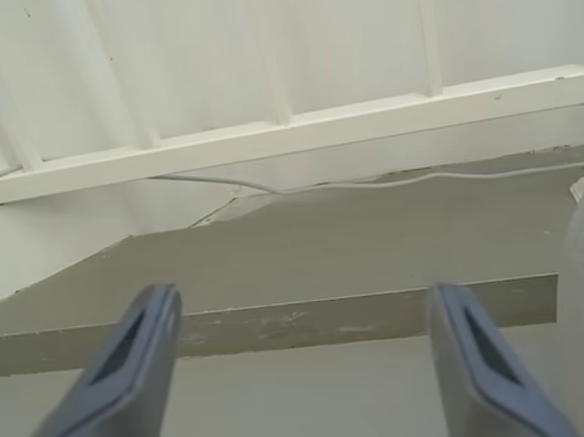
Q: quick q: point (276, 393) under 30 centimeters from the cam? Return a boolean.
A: False
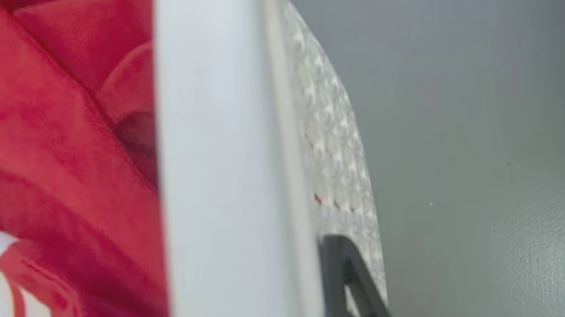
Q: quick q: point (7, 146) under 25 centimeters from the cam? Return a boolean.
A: True
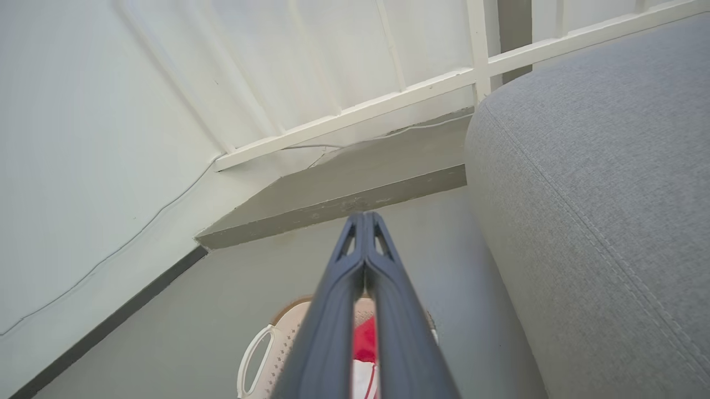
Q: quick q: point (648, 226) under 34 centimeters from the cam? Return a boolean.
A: True
